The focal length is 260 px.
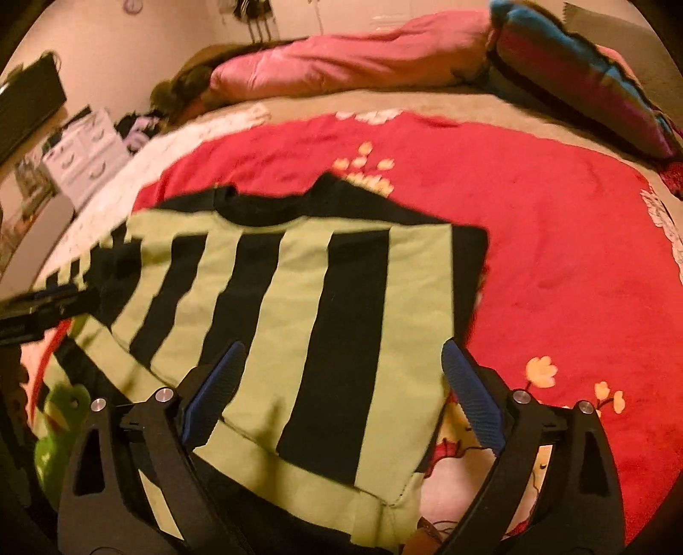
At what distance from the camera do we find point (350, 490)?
3.65 inches

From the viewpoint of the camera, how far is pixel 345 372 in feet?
0.45

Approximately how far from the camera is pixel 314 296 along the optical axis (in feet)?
0.57

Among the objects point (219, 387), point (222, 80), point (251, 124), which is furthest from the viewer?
point (222, 80)

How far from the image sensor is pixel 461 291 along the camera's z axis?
5.79 inches

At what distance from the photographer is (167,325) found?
0.601 feet

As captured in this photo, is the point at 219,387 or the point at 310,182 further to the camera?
the point at 310,182

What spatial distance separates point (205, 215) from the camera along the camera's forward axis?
258 mm

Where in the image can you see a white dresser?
[81, 162]

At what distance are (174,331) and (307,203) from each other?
0.16m

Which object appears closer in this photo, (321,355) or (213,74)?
(321,355)

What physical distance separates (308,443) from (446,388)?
0.249 ft

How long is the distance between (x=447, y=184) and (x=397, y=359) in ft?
0.58

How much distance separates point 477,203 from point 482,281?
0.08 m

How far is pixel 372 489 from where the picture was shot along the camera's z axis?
8.7 centimetres

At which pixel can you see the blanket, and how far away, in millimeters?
(555, 256), 161 millimeters

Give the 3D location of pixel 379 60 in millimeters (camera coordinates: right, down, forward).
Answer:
(89, -491, 461)

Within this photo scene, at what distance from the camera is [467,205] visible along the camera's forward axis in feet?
0.69

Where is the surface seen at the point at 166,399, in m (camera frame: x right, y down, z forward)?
(-0.055, 0.040, 0.062)
